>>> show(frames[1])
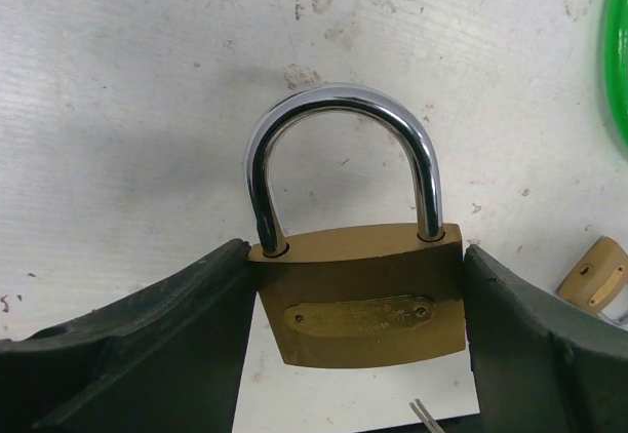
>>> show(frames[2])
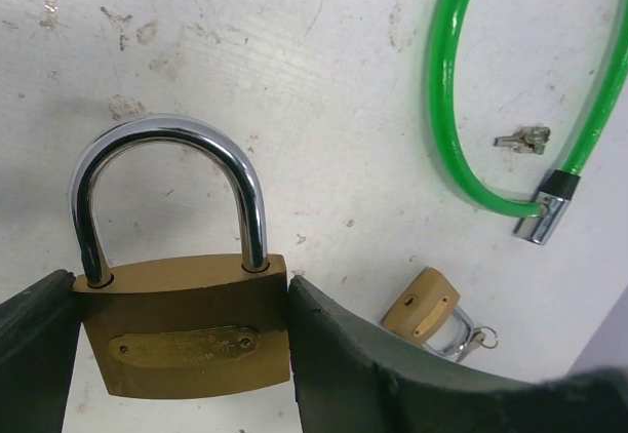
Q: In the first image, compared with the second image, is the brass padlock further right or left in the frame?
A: Right
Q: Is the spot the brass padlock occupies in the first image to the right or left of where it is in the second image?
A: Right
